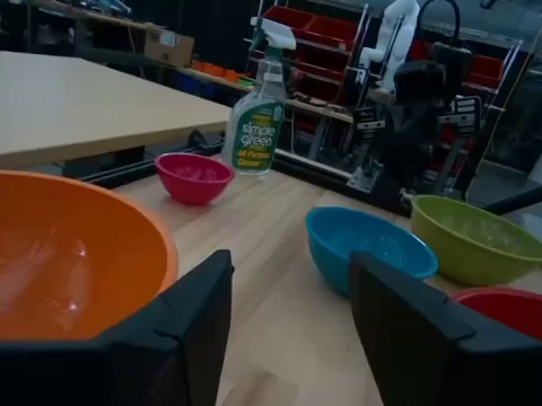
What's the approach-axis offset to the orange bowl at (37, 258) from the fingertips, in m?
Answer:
approx. 0.159 m
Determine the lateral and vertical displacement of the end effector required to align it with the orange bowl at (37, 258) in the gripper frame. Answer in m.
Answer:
left: 0.190 m, then down: 0.082 m
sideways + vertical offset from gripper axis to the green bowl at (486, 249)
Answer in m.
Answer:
right: 0.271 m, then down: 0.154 m
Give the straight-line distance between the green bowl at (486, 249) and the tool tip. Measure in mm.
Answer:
approx. 446 mm
